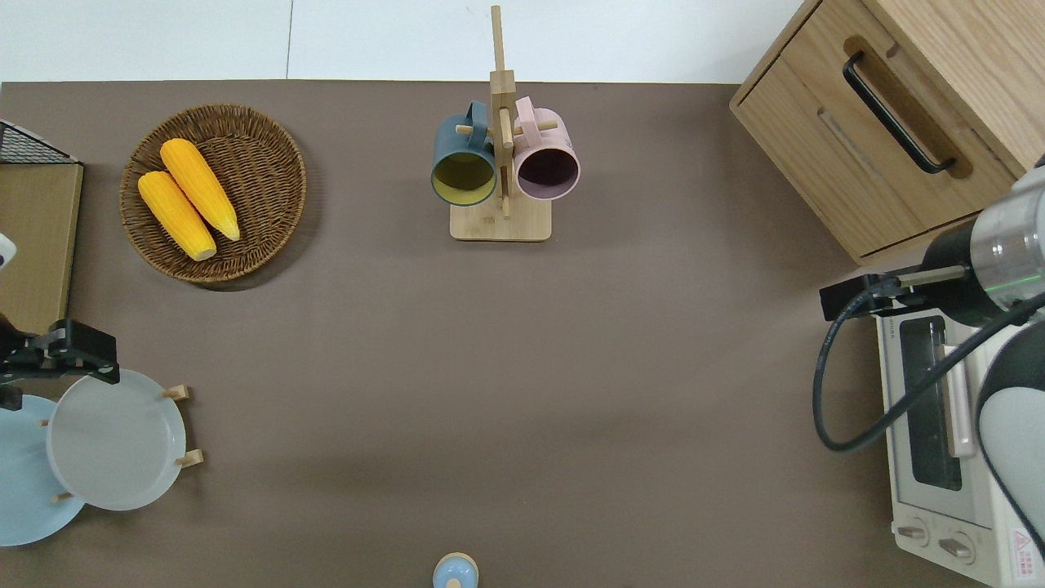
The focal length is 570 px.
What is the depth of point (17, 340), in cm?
45.1
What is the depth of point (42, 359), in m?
0.47
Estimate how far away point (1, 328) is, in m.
0.44
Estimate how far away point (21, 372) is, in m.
0.47
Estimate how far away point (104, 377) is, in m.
0.53
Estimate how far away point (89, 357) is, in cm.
48.9
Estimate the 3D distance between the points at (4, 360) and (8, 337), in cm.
1.8
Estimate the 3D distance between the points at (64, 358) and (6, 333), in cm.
6.1
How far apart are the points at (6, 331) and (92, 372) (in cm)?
8.6
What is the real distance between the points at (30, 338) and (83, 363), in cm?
5.4
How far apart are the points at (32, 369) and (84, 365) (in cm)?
3.7
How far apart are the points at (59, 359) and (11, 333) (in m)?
0.05
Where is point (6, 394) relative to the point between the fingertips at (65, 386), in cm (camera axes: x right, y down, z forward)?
-3.9, 0.4, -2.0
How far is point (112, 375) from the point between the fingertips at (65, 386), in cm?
5.2
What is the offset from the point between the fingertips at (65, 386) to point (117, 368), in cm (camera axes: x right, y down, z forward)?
5.1, -1.8, -0.1
